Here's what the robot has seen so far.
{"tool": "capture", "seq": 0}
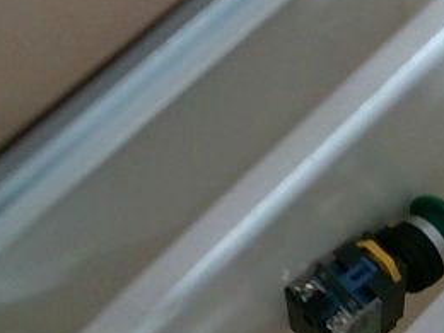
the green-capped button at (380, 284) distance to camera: 24.2 cm.
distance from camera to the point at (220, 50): 24.4 cm.
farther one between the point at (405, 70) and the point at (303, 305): The point at (303, 305).
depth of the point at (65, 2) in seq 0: 23.0 cm.
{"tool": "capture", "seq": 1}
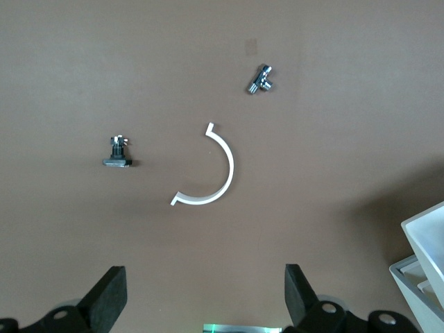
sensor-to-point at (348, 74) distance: 52.5 cm.
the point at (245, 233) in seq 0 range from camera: 19.1 cm.
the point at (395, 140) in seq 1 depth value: 54.6 cm.
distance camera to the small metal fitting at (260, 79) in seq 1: 52.3 cm.
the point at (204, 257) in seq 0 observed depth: 18.9 cm.
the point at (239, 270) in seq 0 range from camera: 20.7 cm.
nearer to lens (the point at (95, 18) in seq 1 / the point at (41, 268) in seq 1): The point at (95, 18) in seq 1.
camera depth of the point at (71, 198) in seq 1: 60.8 cm.
